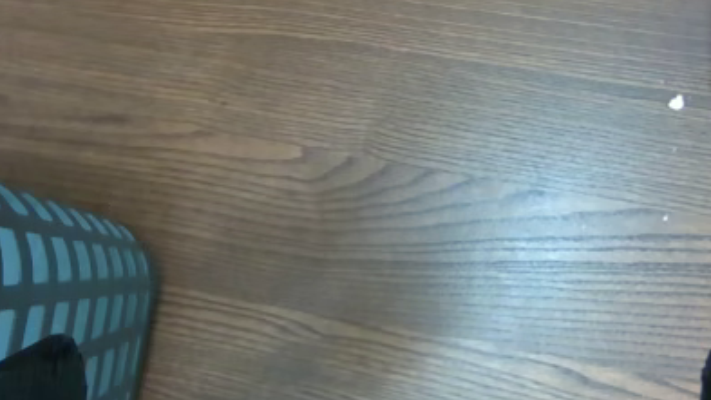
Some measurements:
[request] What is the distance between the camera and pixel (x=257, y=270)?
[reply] 456 millimeters
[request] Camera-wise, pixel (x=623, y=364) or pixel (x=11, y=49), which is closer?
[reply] Pixel (x=623, y=364)
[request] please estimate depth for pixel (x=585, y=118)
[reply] 442 millimeters
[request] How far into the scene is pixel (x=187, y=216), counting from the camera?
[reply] 466 millimeters
